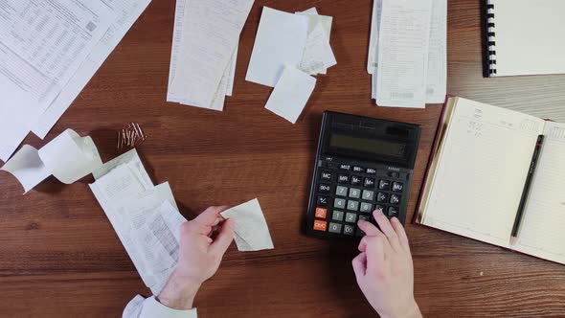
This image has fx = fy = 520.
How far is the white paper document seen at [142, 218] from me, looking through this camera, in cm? The depth is 80.7 centimetres.
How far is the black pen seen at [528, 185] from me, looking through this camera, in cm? The depth is 80.5 centimetres.
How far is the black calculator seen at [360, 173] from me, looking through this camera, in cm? The depth is 79.0 centimetres.
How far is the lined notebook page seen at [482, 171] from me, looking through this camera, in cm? The depth is 80.4 centimetres.
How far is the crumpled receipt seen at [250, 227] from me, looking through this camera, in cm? The depth is 80.7 centimetres.
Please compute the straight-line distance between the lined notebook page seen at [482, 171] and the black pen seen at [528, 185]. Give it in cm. Around 7.4 centimetres.
